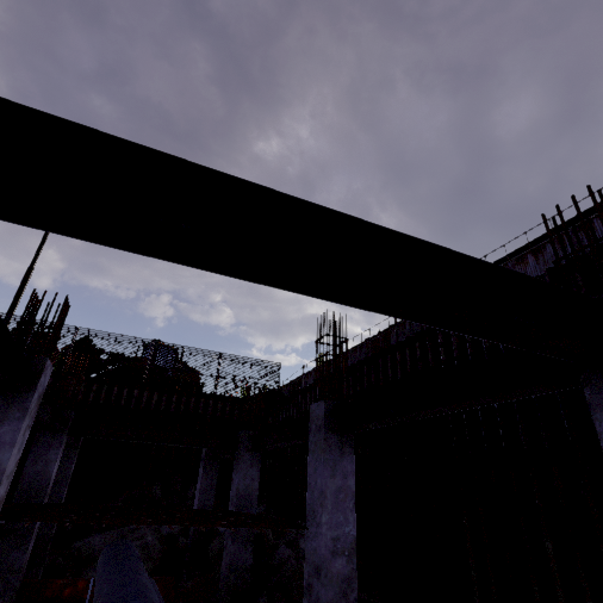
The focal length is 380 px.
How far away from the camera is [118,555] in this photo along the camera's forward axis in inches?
236

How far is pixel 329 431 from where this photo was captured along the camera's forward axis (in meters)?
6.79

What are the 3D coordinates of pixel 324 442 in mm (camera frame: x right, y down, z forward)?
(375, 2382, 6679)

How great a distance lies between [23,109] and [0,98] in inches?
3.4

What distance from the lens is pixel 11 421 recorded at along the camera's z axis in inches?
196

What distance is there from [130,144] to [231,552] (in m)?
10.8

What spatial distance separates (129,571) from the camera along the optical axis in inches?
193

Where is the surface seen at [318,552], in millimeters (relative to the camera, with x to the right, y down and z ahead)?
(244, 3808, 6089)

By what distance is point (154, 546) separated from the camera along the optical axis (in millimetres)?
14749

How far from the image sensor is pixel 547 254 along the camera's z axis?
11.4 meters

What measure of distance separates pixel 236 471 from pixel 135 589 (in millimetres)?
6973

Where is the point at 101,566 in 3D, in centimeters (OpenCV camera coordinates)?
(-308, 404, 606)

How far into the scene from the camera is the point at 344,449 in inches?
267

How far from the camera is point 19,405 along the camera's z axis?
508 centimetres

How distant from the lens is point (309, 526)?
257 inches
